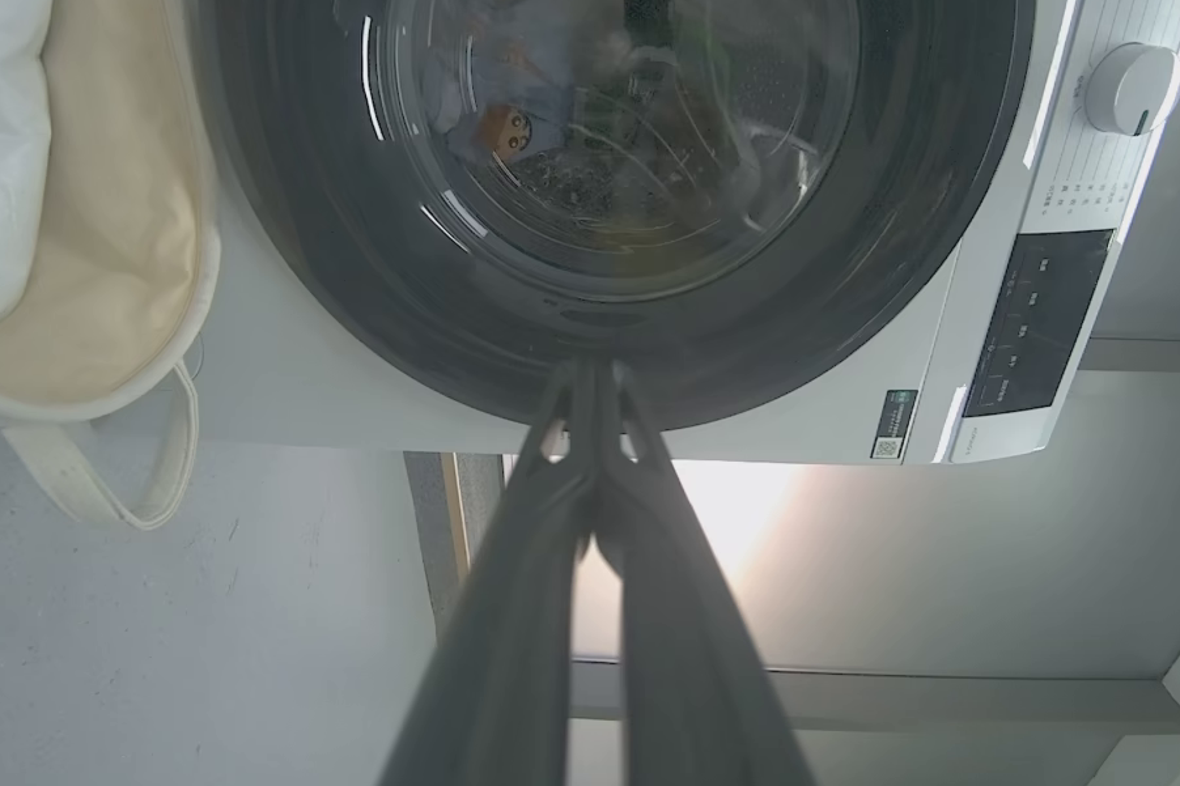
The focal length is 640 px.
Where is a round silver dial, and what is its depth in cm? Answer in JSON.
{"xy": [1130, 86], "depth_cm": 44.0}
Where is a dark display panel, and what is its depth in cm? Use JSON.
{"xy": [1031, 315], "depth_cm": 48.7}
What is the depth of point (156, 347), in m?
0.373
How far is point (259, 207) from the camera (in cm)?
44.4
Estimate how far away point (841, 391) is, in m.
0.515
